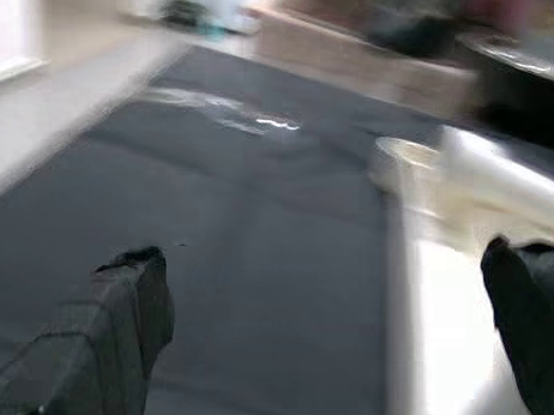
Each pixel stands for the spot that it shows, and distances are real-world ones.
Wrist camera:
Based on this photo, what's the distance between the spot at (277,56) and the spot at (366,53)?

188 mm

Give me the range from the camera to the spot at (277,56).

1043 mm

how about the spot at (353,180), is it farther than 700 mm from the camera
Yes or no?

no

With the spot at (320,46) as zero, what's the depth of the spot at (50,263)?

-774 mm

